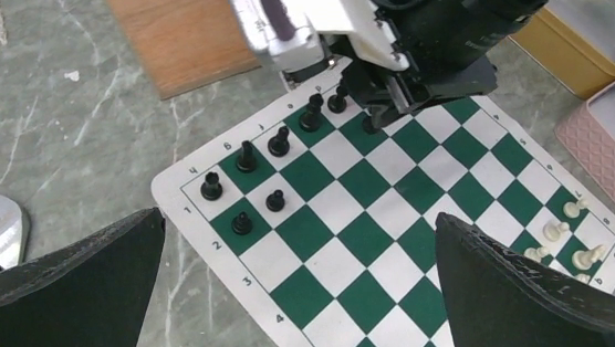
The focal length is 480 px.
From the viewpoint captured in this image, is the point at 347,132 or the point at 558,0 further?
the point at 558,0

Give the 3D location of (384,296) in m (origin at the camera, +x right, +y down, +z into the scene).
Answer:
(0.062, 0.099, 0.386)

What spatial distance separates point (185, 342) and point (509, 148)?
354 mm

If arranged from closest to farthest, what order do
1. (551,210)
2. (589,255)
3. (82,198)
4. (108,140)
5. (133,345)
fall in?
(133,345)
(82,198)
(108,140)
(589,255)
(551,210)

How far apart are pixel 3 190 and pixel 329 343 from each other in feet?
0.890

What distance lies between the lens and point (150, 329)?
342 millimetres

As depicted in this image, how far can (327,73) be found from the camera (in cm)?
47.5

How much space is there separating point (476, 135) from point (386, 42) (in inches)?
11.16

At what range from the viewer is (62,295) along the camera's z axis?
0.092 m

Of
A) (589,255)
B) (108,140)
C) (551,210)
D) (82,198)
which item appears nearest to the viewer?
(82,198)

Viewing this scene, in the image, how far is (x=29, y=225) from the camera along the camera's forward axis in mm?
354

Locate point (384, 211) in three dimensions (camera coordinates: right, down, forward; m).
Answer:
(0.068, 0.033, 0.419)

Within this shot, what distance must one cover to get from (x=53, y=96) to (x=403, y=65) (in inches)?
12.40

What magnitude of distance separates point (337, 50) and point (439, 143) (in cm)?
28.2

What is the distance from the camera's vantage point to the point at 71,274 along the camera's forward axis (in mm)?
95

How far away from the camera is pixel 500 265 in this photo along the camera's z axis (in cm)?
9.8

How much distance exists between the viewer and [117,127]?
1.329 feet

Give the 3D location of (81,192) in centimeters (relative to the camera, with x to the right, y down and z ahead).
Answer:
(-17.6, 1.5, 37.5)

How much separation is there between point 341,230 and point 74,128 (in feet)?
0.777

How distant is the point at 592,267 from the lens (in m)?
0.437

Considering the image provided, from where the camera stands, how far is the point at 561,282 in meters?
0.090

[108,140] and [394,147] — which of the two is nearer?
[108,140]

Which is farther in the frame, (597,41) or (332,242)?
(597,41)
